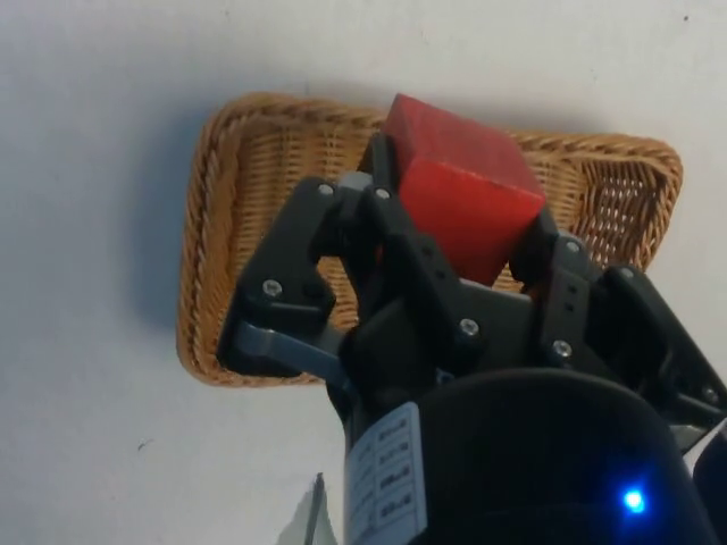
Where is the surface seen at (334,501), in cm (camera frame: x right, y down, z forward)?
(-2.9, 20.1, 64.2)

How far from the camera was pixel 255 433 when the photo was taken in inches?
22.19

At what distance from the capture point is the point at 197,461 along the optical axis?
56.9cm

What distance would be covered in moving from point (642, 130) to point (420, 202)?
31.7cm

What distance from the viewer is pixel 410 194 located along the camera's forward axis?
0.201 metres

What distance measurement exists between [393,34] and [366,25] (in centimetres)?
1.7

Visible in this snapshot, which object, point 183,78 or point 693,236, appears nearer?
point 183,78

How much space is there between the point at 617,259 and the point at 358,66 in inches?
8.65

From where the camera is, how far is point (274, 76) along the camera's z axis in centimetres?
38.4

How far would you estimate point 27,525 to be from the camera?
1.871 ft

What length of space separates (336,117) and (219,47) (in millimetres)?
77

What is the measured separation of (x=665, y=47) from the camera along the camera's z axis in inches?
16.73

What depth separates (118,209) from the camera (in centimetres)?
41.4

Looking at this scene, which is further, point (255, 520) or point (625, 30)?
point (255, 520)

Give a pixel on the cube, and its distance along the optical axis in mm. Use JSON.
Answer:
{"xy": [460, 199], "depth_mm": 202}

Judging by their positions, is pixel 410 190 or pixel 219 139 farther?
pixel 219 139

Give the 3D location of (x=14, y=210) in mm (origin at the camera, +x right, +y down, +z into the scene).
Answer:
(-202, -43, 400)

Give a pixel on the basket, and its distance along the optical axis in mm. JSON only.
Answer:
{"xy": [256, 227], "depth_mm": 431}

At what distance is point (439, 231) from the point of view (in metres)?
0.207
